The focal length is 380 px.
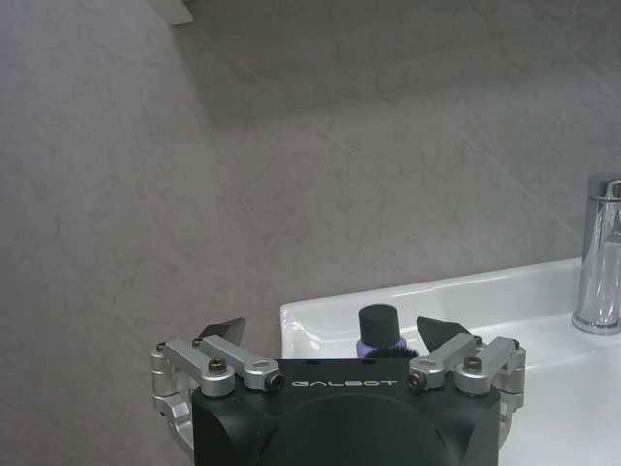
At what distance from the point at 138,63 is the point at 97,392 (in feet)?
1.46

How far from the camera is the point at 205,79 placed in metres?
0.46

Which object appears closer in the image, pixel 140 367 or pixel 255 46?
pixel 255 46

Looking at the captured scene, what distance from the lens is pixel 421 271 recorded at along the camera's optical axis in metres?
0.52

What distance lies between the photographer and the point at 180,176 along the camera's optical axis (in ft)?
1.57

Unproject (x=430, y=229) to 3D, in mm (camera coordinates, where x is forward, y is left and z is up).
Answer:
(509, -156, 12)

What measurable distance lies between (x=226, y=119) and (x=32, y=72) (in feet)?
0.75

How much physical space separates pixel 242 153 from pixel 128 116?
0.14m

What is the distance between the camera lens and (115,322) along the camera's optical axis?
1.694 ft

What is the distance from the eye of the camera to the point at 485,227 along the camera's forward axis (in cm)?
51.2

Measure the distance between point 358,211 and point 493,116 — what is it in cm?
20.6

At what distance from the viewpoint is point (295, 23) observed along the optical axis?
44.7 centimetres

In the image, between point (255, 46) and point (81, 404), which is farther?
point (81, 404)

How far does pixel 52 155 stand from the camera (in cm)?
46.6

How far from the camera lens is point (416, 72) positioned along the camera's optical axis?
466 mm

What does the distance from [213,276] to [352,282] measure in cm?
18.6

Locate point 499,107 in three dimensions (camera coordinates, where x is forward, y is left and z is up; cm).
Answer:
(47.9, -23.4, 16.6)

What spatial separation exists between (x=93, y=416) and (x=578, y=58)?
805 mm

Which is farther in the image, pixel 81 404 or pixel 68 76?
pixel 81 404

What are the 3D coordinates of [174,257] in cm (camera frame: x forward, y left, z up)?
(50.1, 18.1, -2.5)

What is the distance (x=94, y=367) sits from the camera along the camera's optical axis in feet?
1.73
